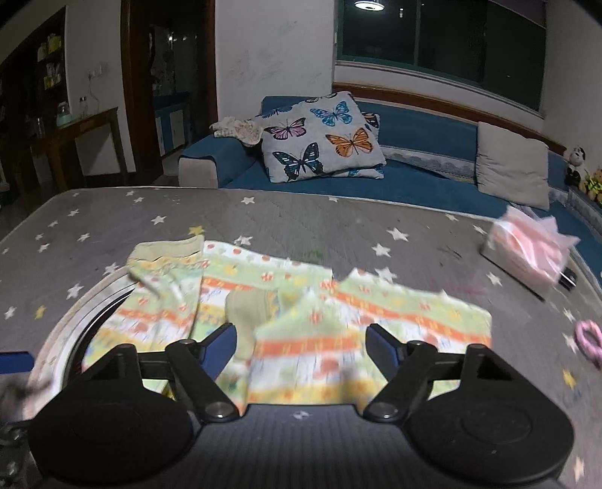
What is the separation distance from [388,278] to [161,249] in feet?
0.92

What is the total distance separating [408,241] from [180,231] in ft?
1.06

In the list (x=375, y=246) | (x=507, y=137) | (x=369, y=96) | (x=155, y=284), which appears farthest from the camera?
(x=369, y=96)

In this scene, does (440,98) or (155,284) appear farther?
(440,98)

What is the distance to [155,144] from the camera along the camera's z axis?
2254mm

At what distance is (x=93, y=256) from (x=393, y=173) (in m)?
1.50

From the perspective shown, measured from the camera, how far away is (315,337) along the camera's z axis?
7.97 inches

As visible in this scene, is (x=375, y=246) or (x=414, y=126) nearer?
(x=375, y=246)

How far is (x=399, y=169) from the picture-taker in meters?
1.54

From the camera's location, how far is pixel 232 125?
1370 millimetres

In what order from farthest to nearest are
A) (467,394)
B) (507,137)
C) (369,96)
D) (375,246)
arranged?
1. (369,96)
2. (507,137)
3. (375,246)
4. (467,394)

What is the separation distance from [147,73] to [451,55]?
275.1cm

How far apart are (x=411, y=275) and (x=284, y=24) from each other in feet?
6.16

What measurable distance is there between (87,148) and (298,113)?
87.39 inches

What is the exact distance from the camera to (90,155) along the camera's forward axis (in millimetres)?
2050

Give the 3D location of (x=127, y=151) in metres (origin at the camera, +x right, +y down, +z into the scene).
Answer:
(-1.576, -0.990, 2.030)

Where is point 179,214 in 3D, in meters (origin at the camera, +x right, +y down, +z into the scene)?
(-0.197, -0.073, 0.416)

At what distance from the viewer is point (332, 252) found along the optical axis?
34.5cm

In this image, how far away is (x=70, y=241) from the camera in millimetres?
356

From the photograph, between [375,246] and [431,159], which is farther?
[431,159]

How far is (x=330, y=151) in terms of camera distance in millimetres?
1337

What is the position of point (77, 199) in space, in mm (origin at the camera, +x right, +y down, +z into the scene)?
(-527, -142, 488)

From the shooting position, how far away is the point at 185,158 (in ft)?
3.69
